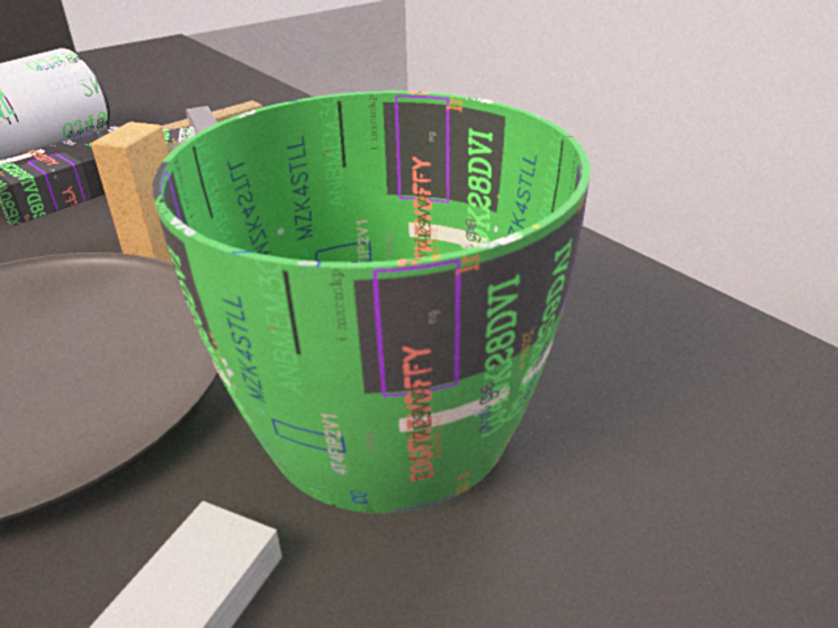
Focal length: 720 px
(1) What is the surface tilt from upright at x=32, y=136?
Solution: about 14 degrees
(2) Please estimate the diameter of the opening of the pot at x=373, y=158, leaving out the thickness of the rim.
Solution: about 12.9 cm
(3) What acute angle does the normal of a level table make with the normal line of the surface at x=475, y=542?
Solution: about 0 degrees
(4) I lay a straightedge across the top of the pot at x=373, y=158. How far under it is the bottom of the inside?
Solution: about 10.4 cm
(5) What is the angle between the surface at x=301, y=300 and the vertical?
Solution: about 1 degree
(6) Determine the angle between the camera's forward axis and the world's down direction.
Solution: about 55 degrees
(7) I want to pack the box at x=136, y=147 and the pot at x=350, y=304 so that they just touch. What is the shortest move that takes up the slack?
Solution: about 10.5 cm
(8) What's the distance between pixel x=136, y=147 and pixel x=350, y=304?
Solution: about 22.5 cm
